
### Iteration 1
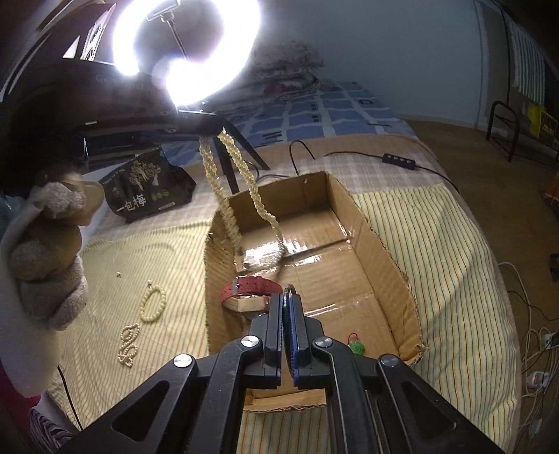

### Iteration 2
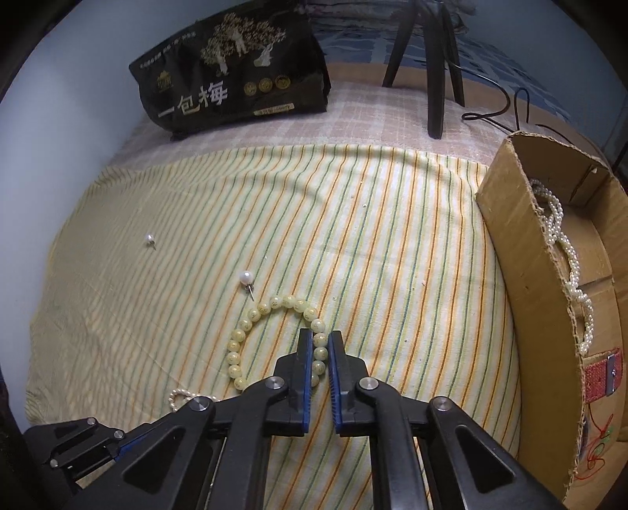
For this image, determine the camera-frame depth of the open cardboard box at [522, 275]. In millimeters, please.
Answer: 92 mm
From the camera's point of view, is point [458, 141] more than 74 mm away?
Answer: Yes
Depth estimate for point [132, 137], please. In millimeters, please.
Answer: 326 mm
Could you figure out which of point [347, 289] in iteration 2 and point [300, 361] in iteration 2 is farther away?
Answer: Point [347, 289] in iteration 2
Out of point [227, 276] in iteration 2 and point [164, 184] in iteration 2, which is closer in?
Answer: Point [227, 276] in iteration 2
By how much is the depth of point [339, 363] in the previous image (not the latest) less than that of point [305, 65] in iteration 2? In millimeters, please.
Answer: 110 mm
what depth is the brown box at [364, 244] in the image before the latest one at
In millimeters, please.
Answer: 229 mm
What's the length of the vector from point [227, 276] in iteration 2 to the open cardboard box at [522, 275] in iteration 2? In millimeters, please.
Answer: 178 mm
